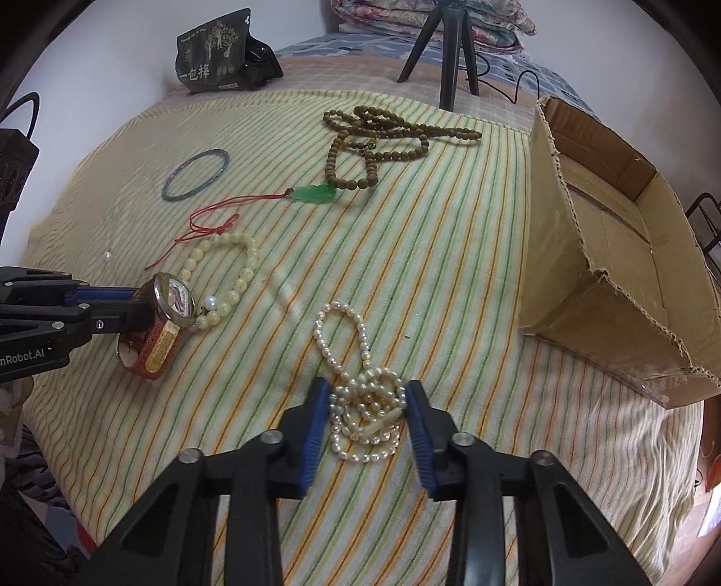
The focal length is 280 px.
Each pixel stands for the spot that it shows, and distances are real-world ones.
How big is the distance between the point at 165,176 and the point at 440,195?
0.834ft

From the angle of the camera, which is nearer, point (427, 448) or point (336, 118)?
point (427, 448)

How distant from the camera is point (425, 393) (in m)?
0.109

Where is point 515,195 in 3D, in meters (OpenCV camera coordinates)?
(0.116, -0.089, 0.174)

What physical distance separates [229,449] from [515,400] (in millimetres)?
138

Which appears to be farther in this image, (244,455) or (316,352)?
(316,352)

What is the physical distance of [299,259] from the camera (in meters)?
0.149

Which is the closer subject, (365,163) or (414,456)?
(414,456)

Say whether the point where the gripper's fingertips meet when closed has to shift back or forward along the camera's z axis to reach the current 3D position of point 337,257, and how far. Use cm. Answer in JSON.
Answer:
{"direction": "forward", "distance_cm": 1.9}

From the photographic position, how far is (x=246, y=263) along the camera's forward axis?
0.145 metres

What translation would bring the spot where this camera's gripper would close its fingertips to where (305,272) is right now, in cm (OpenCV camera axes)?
(-3.2, -5.8, 1.6)

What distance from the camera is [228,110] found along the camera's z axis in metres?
0.251

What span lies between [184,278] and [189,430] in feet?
0.298

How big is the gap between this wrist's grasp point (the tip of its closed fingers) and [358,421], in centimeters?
1.9

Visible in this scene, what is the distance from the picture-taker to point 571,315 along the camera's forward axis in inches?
3.55

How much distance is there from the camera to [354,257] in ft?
0.486

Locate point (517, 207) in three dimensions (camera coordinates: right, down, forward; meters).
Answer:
(0.112, -0.077, 0.168)

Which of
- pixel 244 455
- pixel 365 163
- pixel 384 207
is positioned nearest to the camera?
pixel 244 455

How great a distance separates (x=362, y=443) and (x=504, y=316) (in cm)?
9.5

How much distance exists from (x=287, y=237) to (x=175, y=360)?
0.314 feet

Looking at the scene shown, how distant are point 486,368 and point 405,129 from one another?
20.7cm

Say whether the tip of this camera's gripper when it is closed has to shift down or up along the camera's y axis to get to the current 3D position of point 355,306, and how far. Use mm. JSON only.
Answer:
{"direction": "up", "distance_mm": 40}

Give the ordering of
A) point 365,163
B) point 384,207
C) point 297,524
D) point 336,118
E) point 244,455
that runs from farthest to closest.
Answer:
point 336,118
point 365,163
point 384,207
point 297,524
point 244,455

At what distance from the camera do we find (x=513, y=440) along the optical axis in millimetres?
106

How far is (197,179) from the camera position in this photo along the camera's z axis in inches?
7.42

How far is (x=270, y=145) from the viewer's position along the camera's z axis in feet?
0.665

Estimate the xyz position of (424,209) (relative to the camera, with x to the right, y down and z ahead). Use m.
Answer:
(0.039, -0.066, 0.164)
